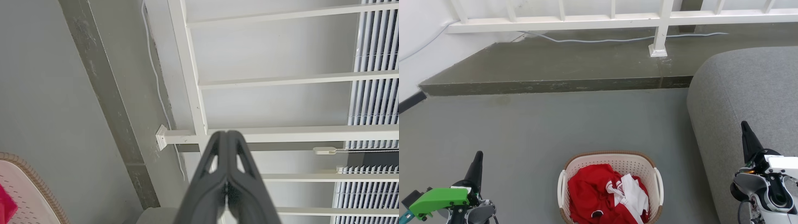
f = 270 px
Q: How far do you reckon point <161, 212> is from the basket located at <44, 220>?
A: 363 millimetres
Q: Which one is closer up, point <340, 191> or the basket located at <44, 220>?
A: The basket located at <44, 220>
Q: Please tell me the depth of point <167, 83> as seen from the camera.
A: 1136 millimetres
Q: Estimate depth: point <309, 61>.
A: 997 millimetres
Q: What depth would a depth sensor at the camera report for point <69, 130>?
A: 667 millimetres
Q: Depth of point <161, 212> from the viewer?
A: 761 millimetres
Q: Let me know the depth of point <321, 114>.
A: 1094 millimetres
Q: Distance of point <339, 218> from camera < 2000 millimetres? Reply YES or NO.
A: YES
